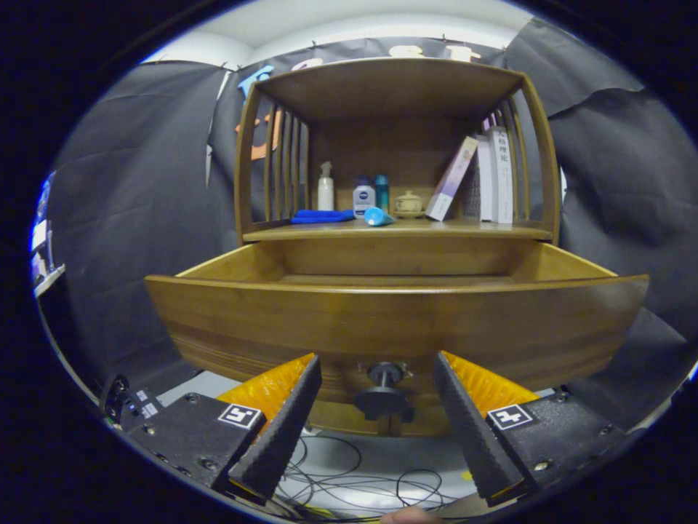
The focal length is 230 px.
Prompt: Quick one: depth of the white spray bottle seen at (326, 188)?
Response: ~25.1 in.

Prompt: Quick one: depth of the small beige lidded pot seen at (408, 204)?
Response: ~22.2 in.

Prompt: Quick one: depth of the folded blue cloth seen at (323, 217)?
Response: ~21.9 in.

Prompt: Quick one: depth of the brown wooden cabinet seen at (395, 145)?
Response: ~23.7 in.

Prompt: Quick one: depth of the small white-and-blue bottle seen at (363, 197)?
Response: ~24.2 in.

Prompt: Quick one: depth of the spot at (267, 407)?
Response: ~3.1 in.

